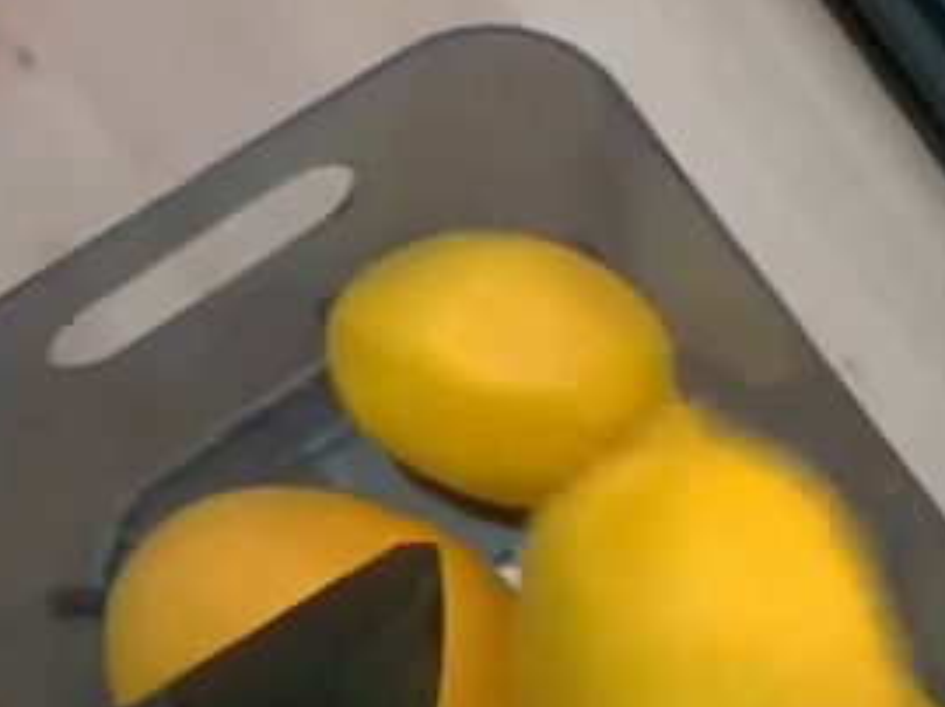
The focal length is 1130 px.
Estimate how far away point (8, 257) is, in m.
0.245
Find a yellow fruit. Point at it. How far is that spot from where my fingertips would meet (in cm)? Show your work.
Where the fingertips would meet: at (748, 597), depth ≈ 10.9 cm
Yellow fruit: at (498, 348), depth ≈ 19.1 cm
Ahead = object depth − fingertip depth = 19.1 − 10.9 = 8.2 cm
Right of the fingertips ≈ -3.4 cm
Down from the fingertips ≈ -2.8 cm
Total distance = √(ahead² + right² + down²) = √(8.2² + (-3.4)² + (-2.8)²) = 9.3 cm
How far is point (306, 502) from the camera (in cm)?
18.8
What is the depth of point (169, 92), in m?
0.254
